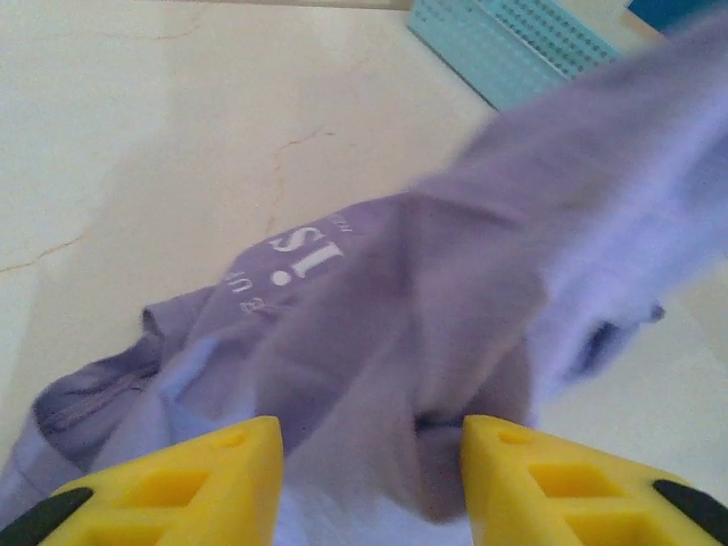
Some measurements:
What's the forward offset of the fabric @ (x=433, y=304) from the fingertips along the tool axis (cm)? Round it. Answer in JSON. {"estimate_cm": 2}
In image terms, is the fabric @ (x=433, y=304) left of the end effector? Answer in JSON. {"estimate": false}
